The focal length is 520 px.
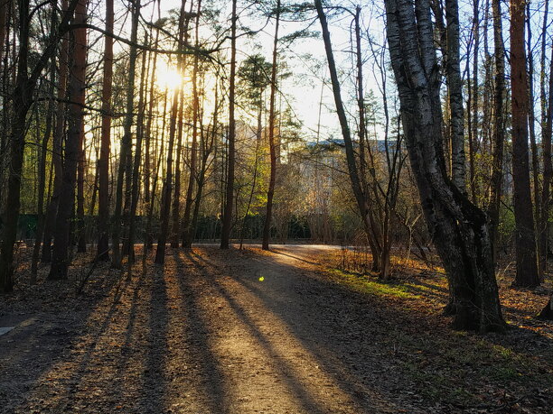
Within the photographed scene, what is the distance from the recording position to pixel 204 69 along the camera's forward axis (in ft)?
35.7

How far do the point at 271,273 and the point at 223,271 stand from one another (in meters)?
1.38

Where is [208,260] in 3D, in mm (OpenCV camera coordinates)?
(-2420, 1839, 17999)

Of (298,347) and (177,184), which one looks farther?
(177,184)

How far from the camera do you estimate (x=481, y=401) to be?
16.4 feet

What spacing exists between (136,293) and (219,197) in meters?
19.0

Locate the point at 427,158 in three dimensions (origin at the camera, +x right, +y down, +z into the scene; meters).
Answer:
(2.02, -0.67, 7.25)

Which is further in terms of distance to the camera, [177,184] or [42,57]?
[177,184]

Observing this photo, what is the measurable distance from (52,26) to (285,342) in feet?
18.5

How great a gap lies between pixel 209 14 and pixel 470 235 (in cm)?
1294

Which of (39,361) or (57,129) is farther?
(57,129)

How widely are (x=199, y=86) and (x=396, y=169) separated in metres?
8.85

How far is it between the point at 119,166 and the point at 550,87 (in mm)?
11650

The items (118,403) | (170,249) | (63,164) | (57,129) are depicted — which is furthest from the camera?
(170,249)

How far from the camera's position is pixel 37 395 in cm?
470

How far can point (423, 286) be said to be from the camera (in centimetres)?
1297

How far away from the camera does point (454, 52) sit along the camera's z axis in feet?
28.6

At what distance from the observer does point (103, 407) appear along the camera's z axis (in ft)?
15.0

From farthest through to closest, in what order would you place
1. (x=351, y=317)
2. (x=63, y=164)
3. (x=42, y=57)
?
(x=63, y=164)
(x=351, y=317)
(x=42, y=57)

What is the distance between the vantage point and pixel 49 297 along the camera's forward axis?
9639 mm

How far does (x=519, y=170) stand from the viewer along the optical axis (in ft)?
37.7

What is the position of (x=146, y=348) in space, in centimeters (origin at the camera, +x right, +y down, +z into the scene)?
(-168, 182, 662)

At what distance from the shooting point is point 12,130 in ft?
26.1
